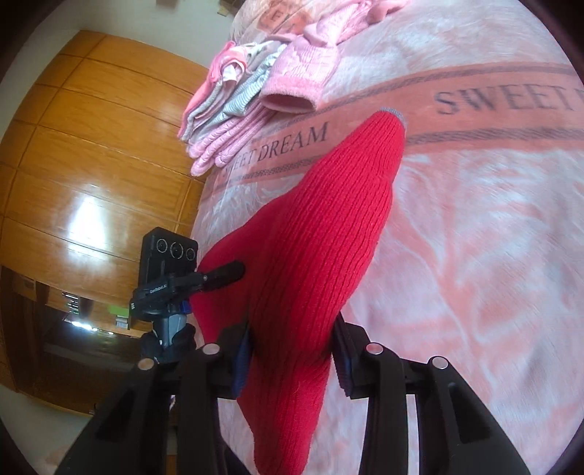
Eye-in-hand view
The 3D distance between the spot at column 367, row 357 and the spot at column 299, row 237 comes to 0.060 m.
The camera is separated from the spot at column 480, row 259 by 0.127 m.
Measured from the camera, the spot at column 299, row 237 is 0.104 m away.
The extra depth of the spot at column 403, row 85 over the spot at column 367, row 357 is 0.138 m.
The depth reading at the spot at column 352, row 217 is 0.101 m.
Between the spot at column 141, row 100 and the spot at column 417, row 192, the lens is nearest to the spot at column 417, row 192.
